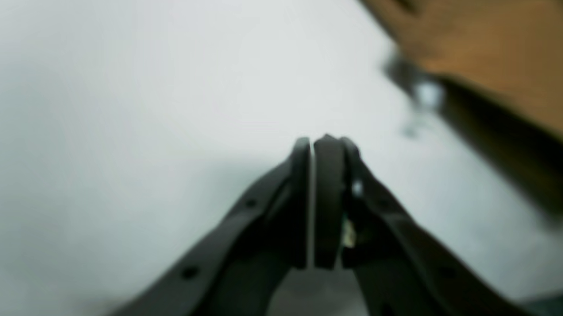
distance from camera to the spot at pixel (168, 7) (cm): 14.4
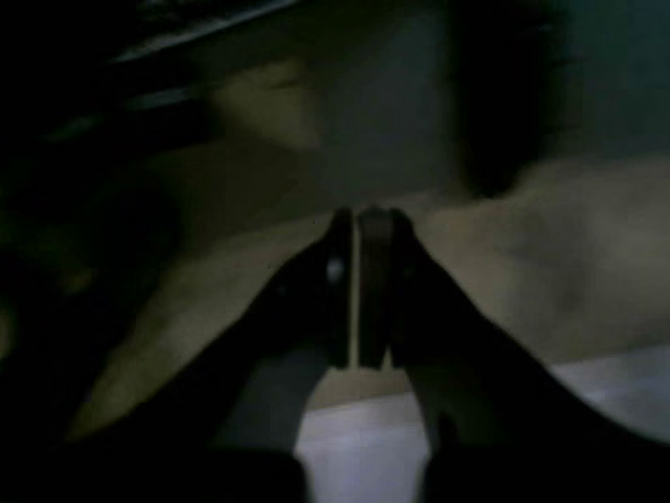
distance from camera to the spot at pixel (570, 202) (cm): 17.6
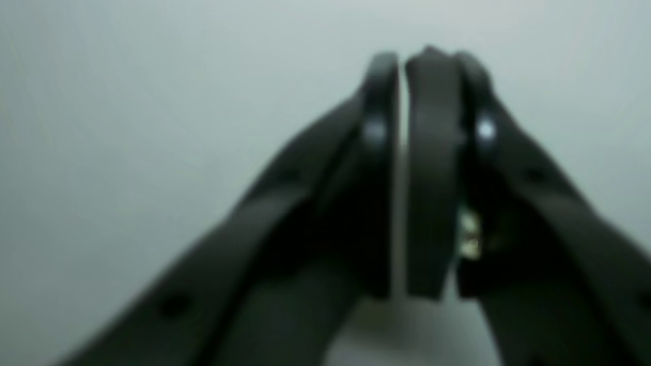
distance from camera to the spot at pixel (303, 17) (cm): 14.4
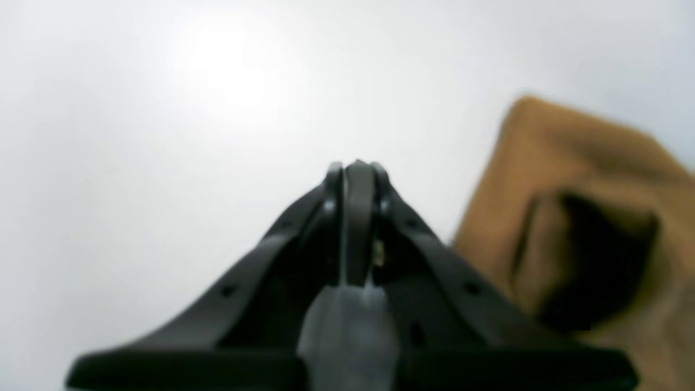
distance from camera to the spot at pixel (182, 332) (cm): 5.3
